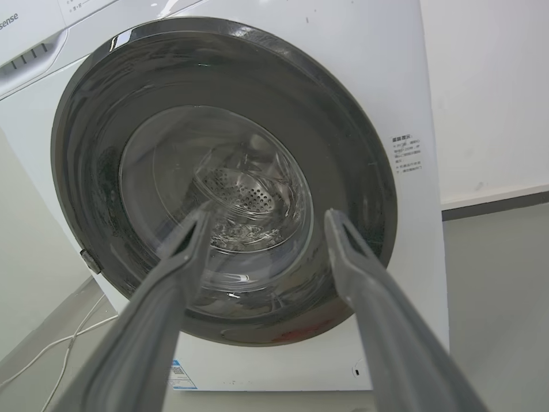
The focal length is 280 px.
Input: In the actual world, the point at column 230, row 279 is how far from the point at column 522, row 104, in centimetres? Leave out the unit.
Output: 93.1
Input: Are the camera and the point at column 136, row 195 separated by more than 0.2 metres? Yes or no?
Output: Yes
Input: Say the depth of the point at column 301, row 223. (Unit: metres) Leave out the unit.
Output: 0.424
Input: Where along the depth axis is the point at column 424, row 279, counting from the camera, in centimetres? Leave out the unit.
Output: 43.2
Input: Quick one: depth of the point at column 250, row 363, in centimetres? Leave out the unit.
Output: 60.2
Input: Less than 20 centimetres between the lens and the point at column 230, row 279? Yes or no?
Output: No
